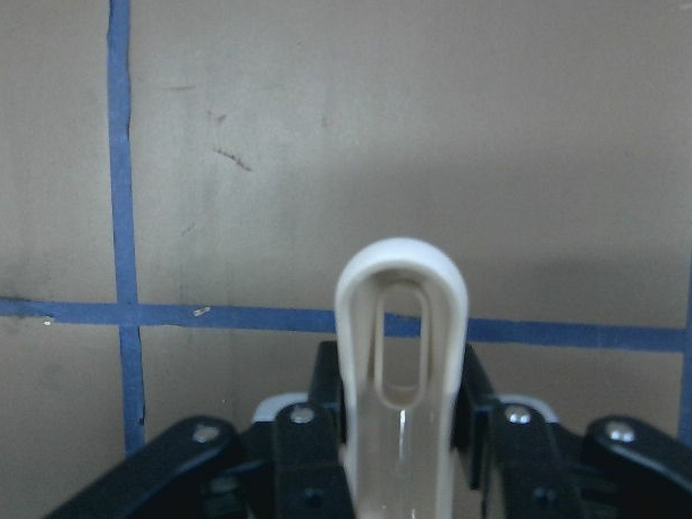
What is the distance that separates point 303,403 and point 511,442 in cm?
4.3

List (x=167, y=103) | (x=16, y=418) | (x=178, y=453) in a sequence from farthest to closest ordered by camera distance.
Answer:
(x=16, y=418) > (x=167, y=103) > (x=178, y=453)

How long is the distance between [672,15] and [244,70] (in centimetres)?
16.9

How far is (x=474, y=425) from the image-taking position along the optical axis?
11.9 cm

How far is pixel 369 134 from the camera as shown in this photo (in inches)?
8.46

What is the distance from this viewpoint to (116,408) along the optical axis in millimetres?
241

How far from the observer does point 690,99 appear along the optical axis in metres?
0.194

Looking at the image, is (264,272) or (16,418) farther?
(16,418)

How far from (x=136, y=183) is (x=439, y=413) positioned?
168mm

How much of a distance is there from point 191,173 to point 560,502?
0.194m

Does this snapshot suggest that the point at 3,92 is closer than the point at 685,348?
No

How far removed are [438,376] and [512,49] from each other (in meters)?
0.138

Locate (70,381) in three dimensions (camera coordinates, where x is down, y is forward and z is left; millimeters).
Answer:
(56, 244, 126)

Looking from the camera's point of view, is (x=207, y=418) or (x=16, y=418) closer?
(x=207, y=418)

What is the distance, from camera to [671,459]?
3.73 inches

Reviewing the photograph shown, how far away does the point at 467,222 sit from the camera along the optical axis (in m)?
0.210

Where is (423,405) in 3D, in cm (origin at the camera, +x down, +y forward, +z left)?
(4.0, 14.3, -2.1)

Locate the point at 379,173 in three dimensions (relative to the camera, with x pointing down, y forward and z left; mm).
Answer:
(-35, 215, -14)

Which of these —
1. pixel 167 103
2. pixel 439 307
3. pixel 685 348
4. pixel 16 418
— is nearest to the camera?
pixel 439 307

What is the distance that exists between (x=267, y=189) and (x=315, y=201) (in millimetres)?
22

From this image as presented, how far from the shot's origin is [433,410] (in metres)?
0.140

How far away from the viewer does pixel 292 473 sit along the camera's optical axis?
9.0cm

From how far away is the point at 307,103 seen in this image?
21.8 cm
